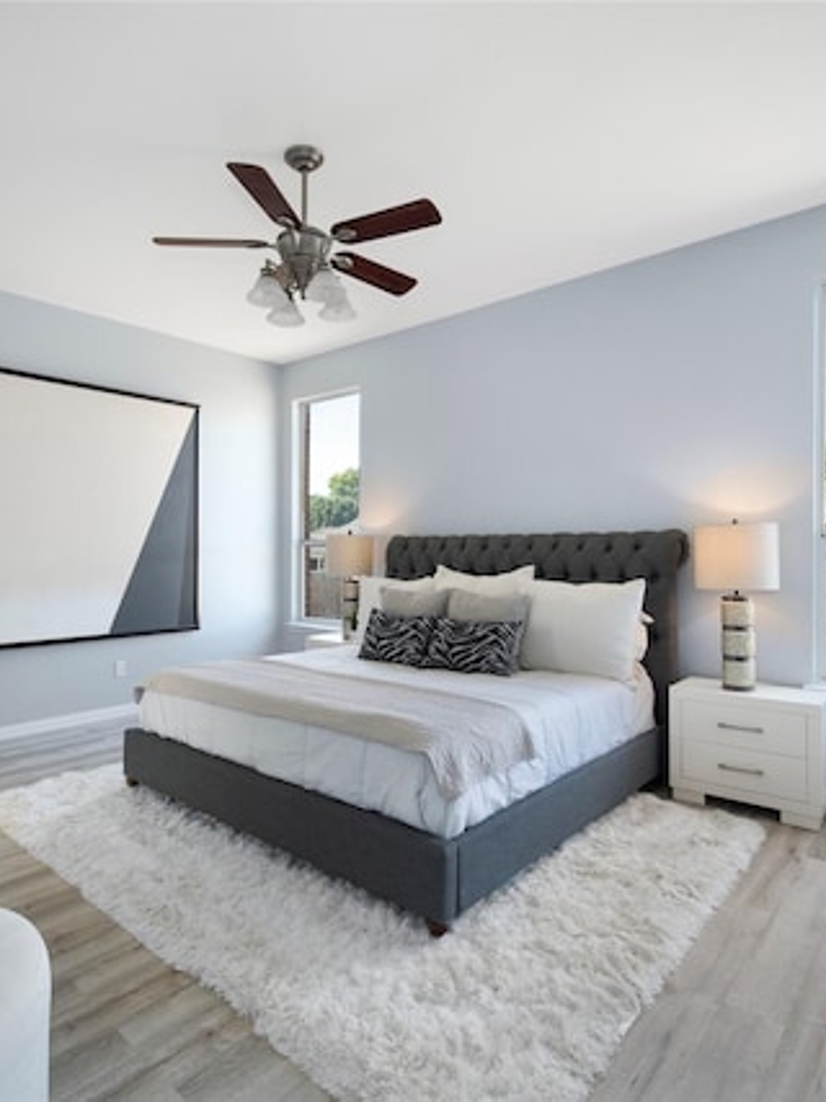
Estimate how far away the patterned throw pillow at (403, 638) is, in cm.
347.3
